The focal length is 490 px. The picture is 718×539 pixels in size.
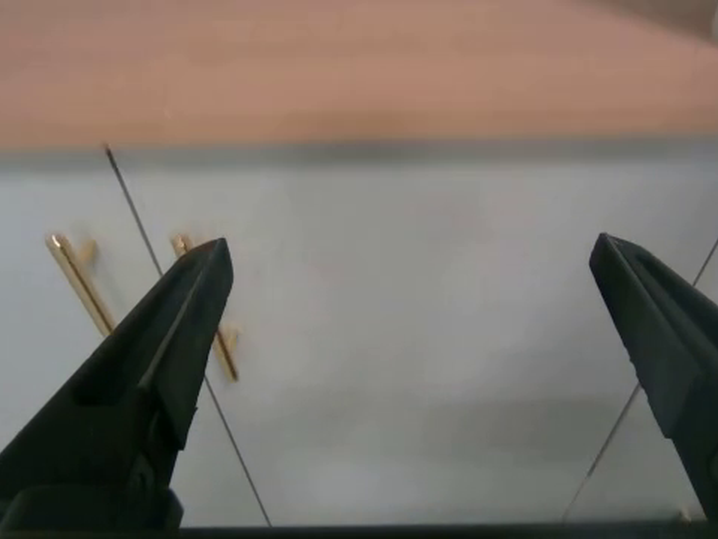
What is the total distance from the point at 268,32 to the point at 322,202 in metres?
0.116

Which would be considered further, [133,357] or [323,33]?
[323,33]

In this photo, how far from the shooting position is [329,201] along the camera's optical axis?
0.310 m

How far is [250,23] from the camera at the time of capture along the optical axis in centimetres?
33.2

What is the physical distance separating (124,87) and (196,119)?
0.121ft

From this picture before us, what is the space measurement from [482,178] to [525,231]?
2.29 inches

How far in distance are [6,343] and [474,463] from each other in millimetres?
512

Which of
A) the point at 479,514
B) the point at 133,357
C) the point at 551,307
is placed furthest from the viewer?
the point at 479,514

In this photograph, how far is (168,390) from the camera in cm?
8.7

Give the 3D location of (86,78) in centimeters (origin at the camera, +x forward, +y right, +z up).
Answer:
(25.3, -14.0, 9.8)

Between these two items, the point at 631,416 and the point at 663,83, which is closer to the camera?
the point at 663,83

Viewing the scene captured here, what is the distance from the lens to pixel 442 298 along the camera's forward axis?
378mm

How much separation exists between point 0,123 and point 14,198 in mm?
60

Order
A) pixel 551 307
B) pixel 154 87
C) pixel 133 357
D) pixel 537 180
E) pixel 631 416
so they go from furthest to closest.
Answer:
pixel 631 416, pixel 551 307, pixel 537 180, pixel 154 87, pixel 133 357

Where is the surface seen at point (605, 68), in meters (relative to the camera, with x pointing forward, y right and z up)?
(0.252, 0.132, 0.108)

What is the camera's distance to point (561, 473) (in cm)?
63.2

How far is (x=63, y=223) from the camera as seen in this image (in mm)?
323

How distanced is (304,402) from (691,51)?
1.372ft

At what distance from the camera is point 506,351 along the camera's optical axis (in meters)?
0.430

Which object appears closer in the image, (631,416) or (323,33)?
(323,33)

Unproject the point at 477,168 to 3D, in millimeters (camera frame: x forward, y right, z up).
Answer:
(294, 73, 62)

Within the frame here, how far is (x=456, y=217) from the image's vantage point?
0.322 m

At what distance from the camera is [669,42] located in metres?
0.285
